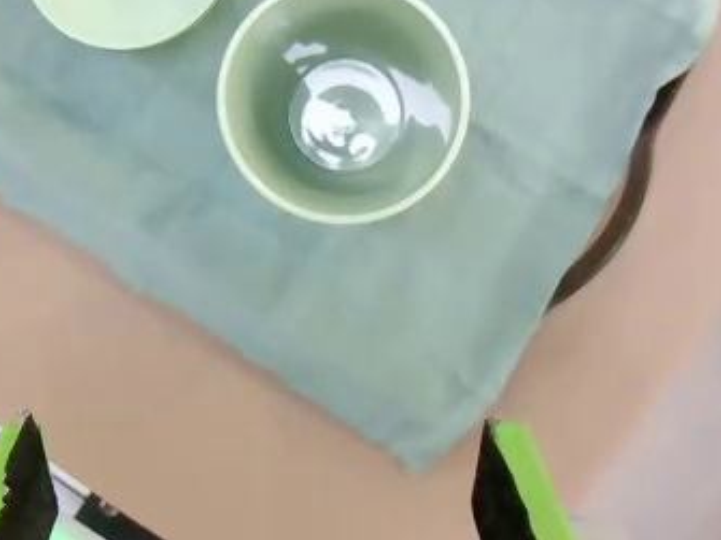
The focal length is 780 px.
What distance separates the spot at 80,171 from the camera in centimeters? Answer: Roughly 41.2 centimeters
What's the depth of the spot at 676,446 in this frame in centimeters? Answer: Roughly 148.3 centimeters
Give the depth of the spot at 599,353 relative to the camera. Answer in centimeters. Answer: Roughly 44.7 centimeters
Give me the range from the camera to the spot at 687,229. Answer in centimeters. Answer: Roughly 43.6 centimeters
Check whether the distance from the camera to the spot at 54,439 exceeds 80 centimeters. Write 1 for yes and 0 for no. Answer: 0
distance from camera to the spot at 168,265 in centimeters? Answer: Roughly 42.5 centimeters
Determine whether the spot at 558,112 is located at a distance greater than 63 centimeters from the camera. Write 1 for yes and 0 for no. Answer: 0
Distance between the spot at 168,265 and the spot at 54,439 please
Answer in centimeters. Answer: Roughly 14.0 centimeters
